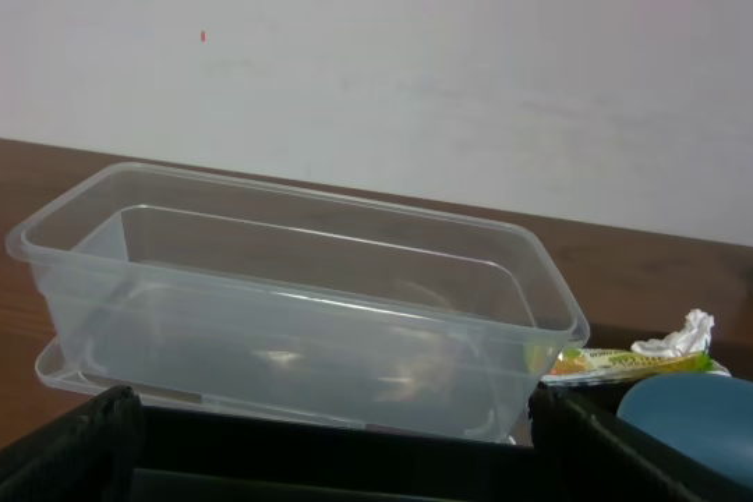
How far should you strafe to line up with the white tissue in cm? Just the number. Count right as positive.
+27.1
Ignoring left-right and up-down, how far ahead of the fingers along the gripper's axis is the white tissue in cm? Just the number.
20.9
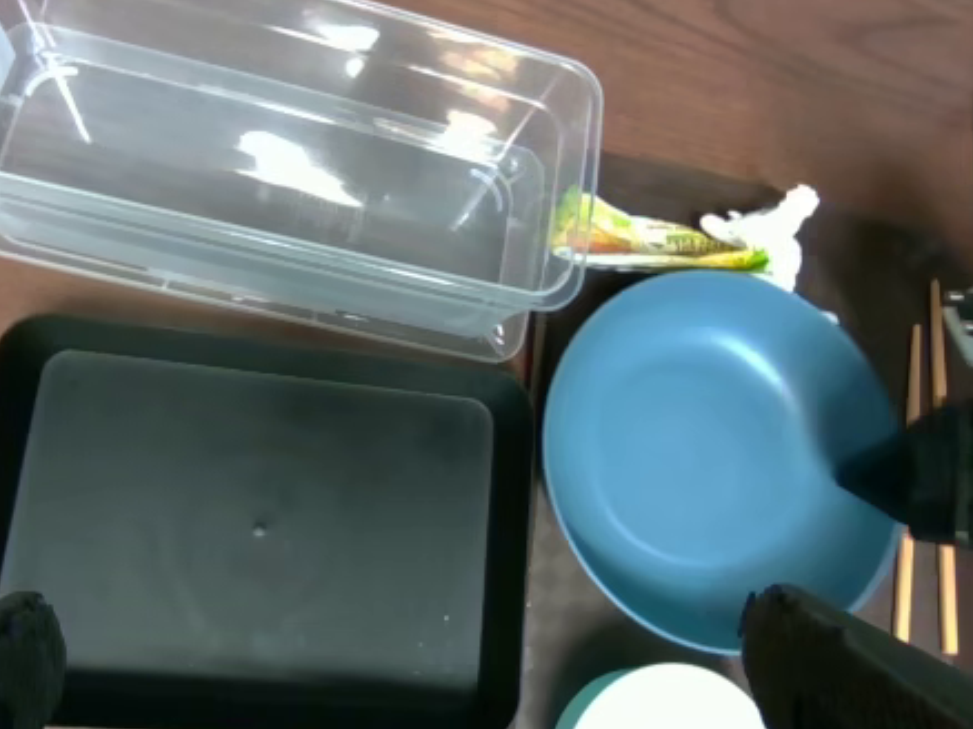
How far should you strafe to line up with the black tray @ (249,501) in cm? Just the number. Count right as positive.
-7.7
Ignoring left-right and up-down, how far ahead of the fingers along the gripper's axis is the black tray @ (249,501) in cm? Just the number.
24.3
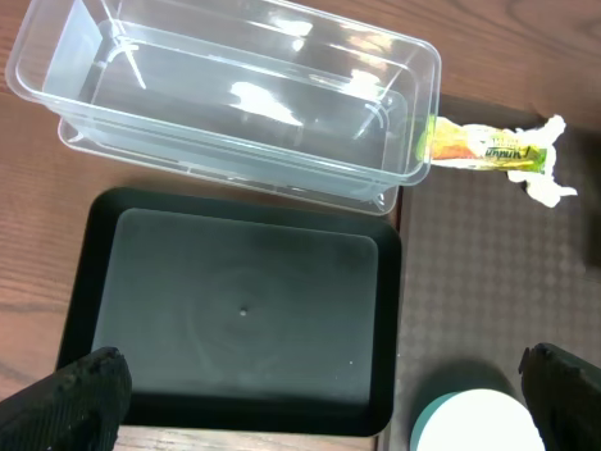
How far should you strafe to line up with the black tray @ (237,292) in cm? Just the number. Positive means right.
-7.7
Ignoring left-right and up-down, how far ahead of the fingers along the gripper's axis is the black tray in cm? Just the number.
24.4
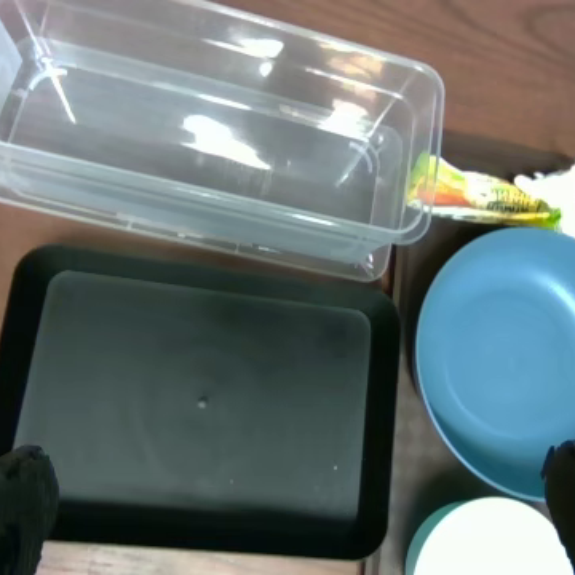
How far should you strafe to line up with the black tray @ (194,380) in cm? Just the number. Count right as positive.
-7.5
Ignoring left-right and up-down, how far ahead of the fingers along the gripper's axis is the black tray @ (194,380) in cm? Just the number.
24.3
